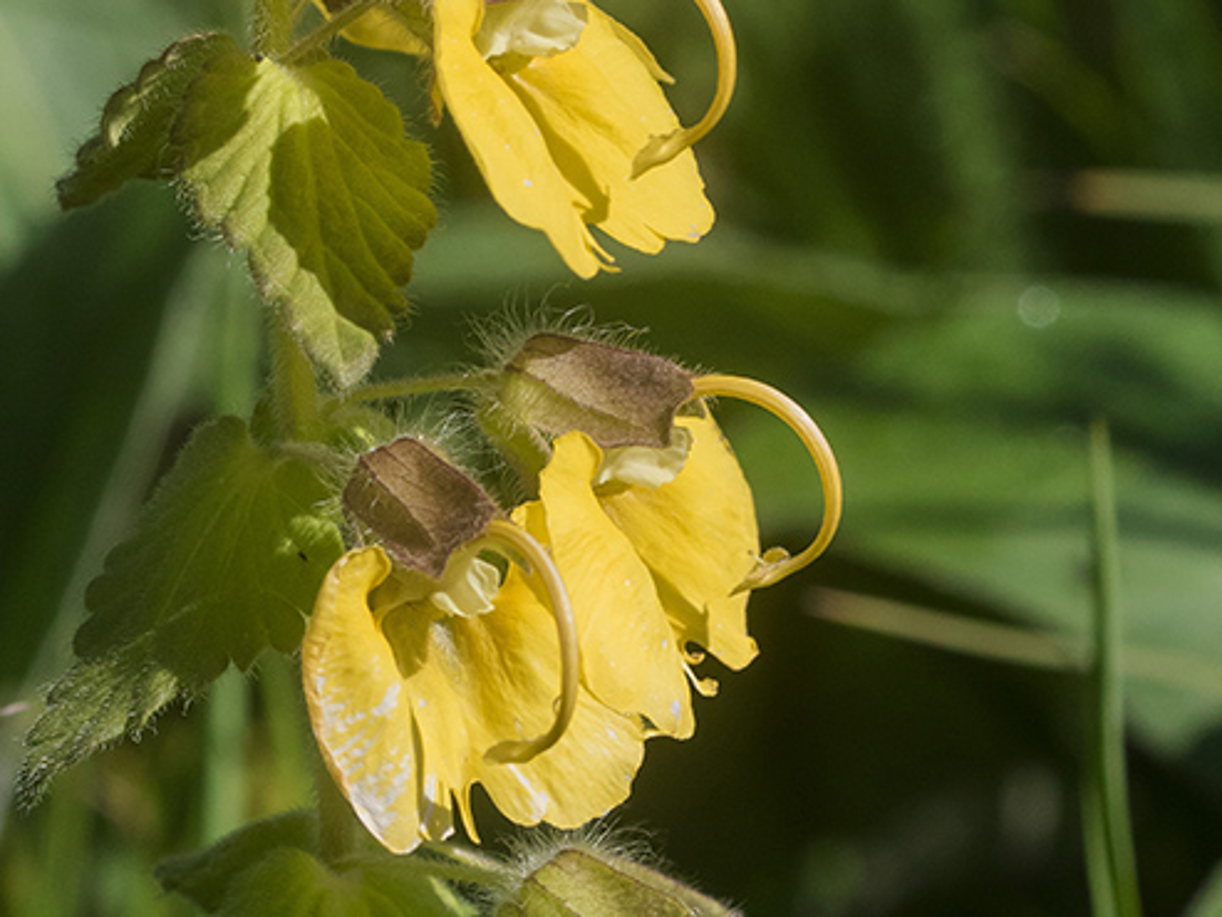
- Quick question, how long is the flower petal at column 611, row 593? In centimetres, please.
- 1.4cm
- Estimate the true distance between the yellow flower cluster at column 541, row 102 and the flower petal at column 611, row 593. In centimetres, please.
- 2.2cm
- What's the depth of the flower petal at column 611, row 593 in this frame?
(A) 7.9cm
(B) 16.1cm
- (B) 16.1cm
